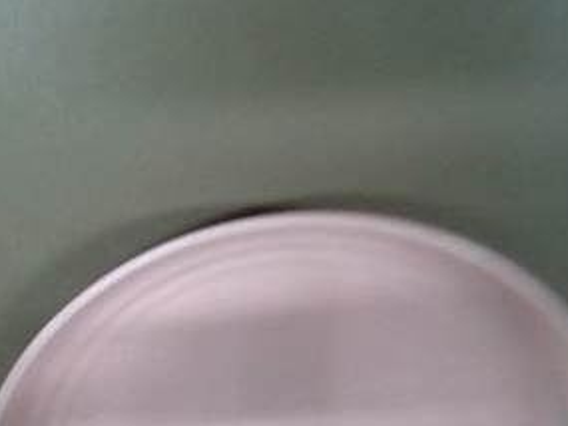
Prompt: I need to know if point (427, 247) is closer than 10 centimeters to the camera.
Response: No

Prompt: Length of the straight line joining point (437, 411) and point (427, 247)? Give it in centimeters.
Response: 5.6 centimeters

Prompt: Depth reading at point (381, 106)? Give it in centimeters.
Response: Roughly 21.7 centimeters from the viewpoint.

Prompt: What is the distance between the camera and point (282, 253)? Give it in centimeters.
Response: It's roughly 21.9 centimeters from the lens.

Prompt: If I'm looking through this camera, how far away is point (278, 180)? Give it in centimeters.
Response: It's about 22.0 centimeters away.

